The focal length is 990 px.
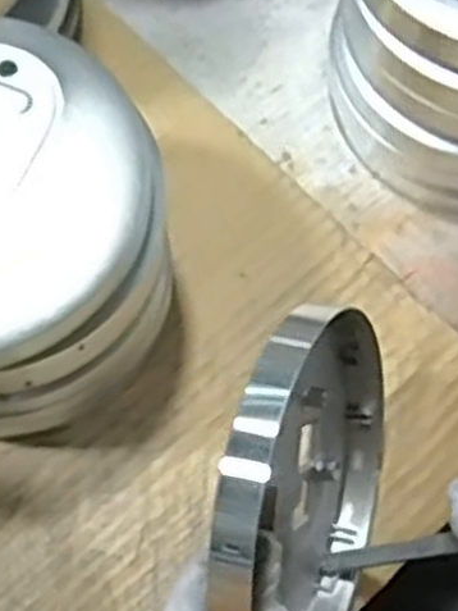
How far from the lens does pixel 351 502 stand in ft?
1.361

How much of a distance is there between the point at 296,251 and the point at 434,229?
0.224ft

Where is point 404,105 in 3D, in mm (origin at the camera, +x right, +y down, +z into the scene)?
(77, -87, 438)

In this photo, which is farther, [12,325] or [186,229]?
[186,229]

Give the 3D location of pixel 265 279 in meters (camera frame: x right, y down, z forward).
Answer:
(0.017, -0.012, 0.452)

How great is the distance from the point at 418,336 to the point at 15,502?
0.190m

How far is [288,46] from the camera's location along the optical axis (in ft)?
1.651

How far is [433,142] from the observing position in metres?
0.438

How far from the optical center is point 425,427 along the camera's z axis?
43.3cm

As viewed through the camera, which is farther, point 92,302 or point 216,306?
point 216,306

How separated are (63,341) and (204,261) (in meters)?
0.126

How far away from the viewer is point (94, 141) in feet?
1.155

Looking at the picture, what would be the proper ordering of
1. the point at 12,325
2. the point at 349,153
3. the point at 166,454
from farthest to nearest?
the point at 349,153 → the point at 166,454 → the point at 12,325

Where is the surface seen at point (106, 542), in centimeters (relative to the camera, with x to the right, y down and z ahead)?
(-5.1, 9.9, 41.0)

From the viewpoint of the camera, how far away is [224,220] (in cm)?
46.1

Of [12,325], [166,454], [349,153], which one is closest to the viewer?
[12,325]

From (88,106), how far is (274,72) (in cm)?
16.5

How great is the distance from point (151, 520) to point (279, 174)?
0.569 ft

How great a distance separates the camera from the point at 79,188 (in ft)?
1.136

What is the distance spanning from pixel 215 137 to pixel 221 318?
91 mm

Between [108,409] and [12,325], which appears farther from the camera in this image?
[108,409]

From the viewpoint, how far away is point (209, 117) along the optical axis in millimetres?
483

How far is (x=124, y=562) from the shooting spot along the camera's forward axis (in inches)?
16.07
